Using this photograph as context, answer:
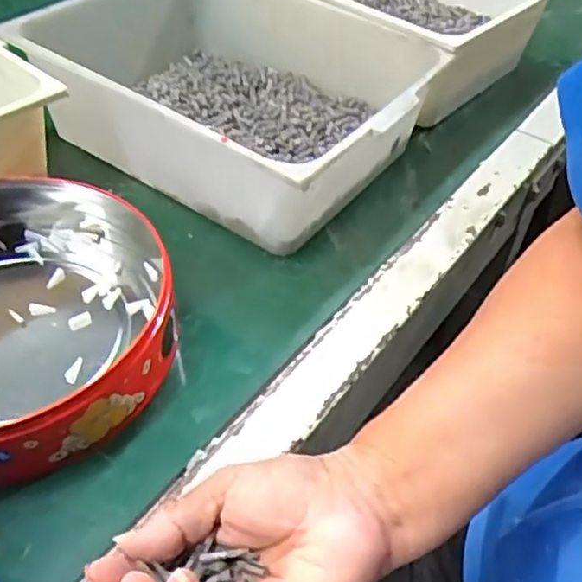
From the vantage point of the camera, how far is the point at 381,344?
527 mm

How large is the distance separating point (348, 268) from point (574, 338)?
1.000ft

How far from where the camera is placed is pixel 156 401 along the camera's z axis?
19.14 inches

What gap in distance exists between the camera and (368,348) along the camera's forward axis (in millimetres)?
522

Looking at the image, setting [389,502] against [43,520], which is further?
[43,520]

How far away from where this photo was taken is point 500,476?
279 mm

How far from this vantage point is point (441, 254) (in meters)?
0.60

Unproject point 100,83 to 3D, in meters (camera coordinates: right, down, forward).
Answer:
(-0.166, -0.181, 0.578)

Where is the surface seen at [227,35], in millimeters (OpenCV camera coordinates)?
(-77, -310, 797)

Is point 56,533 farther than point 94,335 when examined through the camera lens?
No

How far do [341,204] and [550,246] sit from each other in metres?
0.34

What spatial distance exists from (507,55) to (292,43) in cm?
25.3

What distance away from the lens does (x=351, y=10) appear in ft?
2.31

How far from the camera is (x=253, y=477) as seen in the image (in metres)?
0.27

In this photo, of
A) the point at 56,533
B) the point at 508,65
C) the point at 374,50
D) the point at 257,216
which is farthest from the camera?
the point at 508,65

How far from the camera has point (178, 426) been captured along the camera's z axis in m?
0.48

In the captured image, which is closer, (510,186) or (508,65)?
(510,186)

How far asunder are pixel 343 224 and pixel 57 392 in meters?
0.30

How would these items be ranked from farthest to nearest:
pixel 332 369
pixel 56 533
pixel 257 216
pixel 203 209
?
pixel 203 209, pixel 257 216, pixel 332 369, pixel 56 533

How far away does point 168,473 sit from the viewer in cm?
45.5

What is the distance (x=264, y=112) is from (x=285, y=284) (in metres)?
0.25

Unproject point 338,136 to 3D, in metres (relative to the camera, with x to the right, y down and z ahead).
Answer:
(0.051, -0.165, 0.697)

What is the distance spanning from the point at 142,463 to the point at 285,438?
100mm
